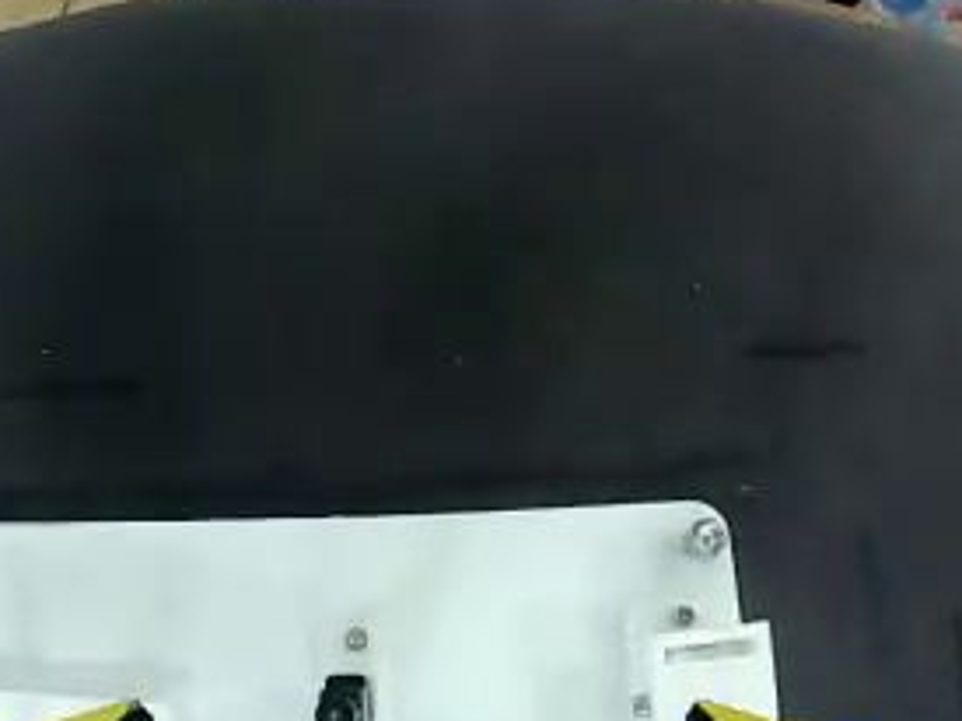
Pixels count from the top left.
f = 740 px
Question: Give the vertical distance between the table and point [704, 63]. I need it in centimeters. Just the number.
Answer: 0.0

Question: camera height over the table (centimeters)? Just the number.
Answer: 17.6

